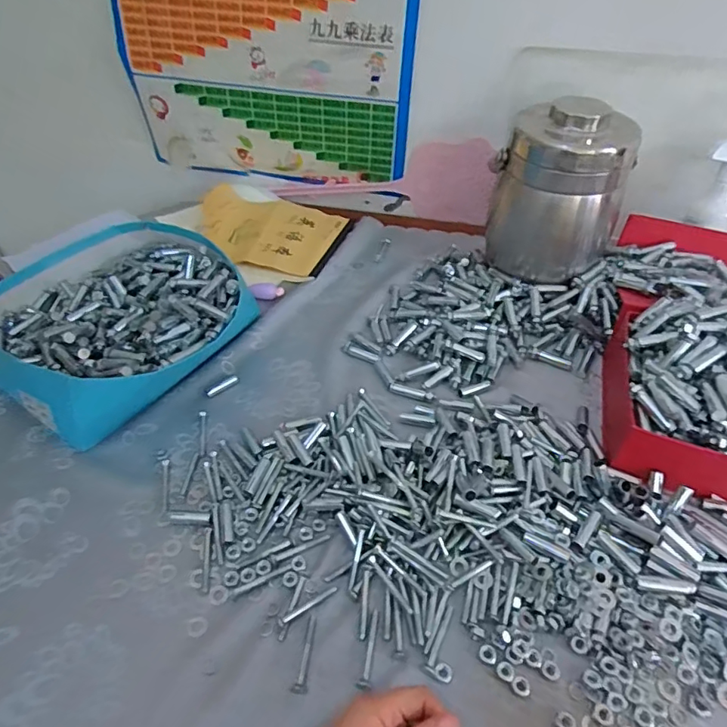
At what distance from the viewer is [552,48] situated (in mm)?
749

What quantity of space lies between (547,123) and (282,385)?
17.50 inches

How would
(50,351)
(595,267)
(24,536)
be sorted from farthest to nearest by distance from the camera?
(595,267)
(50,351)
(24,536)

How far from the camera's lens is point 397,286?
73.7cm

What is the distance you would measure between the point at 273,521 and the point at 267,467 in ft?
0.186

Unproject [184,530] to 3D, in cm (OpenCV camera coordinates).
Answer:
(-16.7, 15.6, 47.7)

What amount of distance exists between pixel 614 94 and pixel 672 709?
794mm

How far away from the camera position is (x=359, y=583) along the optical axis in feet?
1.446

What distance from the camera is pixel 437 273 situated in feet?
2.552

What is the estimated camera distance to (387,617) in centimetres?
42.4

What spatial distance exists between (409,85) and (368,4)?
0.116 m

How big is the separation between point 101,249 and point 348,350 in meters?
0.361

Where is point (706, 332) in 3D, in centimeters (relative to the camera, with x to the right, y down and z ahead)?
(33.3, -2.9, 50.8)

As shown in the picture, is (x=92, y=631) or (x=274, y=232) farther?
(x=274, y=232)

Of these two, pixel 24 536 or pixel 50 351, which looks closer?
pixel 24 536

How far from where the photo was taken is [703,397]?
1.569 ft

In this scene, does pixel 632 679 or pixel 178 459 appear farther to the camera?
pixel 178 459

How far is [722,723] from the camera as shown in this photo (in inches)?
14.86

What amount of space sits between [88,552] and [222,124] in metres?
0.691

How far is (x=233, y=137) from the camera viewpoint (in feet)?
2.861

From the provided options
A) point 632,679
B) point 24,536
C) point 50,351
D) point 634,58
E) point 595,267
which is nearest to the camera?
point 632,679

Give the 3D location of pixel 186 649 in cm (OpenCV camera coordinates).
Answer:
(-14.0, 22.6, 40.7)

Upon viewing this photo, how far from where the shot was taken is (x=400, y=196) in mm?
902
